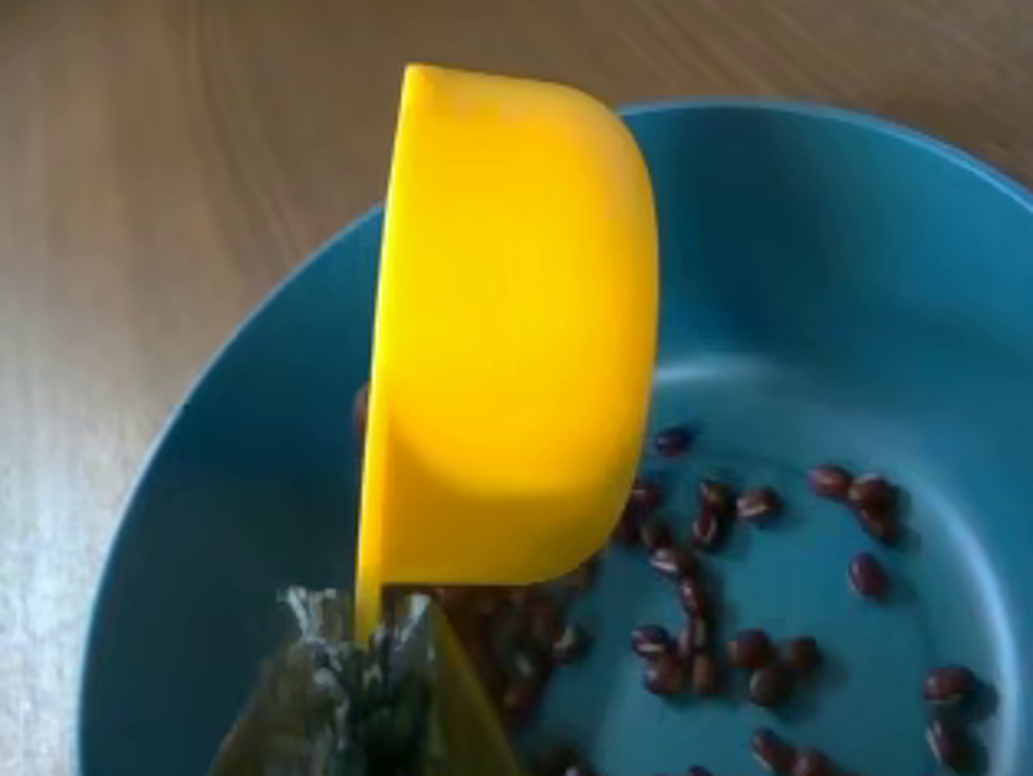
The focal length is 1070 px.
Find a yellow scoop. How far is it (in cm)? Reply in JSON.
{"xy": [514, 320], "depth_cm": 10.2}
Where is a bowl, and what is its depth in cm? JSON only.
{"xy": [909, 340], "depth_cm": 18.8}
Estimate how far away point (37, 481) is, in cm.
39.5
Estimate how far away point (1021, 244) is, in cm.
15.3
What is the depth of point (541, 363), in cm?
10.2
